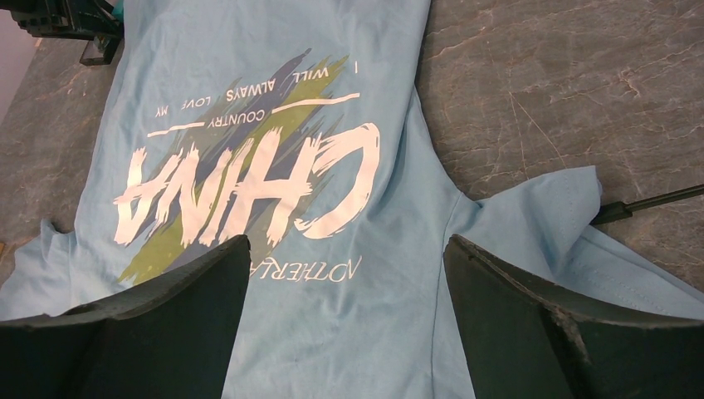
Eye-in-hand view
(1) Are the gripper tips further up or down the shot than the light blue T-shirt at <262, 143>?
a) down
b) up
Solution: a)
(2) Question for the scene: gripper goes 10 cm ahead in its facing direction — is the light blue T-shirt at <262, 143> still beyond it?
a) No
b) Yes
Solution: b)
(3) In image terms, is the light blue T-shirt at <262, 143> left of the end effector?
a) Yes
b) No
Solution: a)
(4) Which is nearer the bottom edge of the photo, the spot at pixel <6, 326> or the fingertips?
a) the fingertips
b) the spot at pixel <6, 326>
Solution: b)
